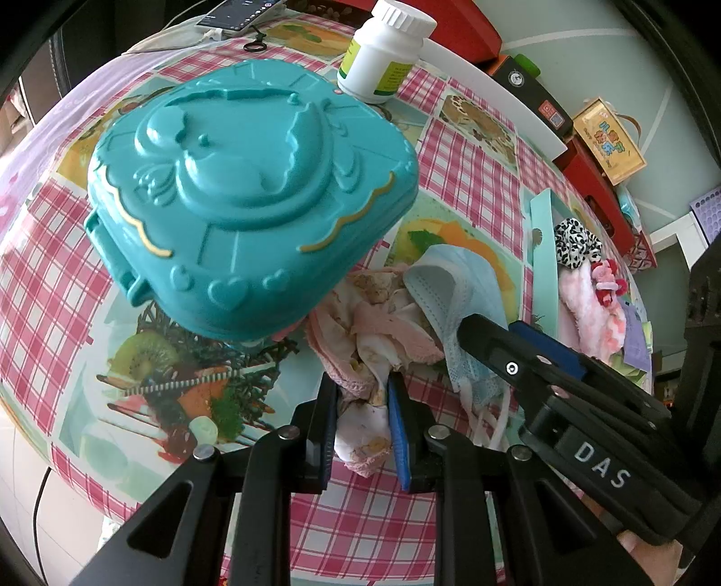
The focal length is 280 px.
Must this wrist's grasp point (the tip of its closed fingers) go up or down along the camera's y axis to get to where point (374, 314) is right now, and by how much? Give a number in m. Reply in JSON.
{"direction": "up", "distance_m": 0.033}

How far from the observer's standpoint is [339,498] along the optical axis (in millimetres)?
110

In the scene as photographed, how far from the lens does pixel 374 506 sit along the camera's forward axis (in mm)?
113

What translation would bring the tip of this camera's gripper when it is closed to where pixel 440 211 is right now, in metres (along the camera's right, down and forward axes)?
(0.058, -0.105, 0.052)

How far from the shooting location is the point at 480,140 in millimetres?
246

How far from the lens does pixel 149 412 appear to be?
0.299 feet

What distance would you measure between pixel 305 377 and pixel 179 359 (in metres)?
0.06

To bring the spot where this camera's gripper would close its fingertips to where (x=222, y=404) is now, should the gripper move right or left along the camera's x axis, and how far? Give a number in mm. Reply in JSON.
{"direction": "left", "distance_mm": 60}

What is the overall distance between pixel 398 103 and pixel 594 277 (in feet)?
0.83

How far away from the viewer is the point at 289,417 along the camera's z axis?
11.6cm

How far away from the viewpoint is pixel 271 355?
12.2cm

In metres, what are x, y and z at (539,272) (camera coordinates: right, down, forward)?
(0.152, -0.032, 0.196)

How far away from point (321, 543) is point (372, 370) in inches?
3.60

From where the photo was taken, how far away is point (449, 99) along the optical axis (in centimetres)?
25.5

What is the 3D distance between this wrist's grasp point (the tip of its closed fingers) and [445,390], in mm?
54

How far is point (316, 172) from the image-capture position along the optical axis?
0.169ft

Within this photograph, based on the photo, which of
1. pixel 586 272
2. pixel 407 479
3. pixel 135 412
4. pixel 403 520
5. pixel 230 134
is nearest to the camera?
pixel 230 134

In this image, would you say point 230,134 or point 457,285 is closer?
point 230,134

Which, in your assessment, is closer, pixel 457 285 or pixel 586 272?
pixel 457 285

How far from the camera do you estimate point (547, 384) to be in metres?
0.08

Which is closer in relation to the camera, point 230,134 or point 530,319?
point 230,134

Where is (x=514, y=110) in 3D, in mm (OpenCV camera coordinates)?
(264, -340, 323)

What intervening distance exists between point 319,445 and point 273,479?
0.78 inches

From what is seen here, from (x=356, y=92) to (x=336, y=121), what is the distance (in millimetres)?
189

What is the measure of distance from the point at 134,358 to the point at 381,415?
0.382 feet

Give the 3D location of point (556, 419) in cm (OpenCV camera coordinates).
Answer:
(5.9, 3.3, 6.3)

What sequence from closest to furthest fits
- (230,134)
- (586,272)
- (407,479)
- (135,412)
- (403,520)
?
(230,134) < (407,479) < (135,412) < (403,520) < (586,272)
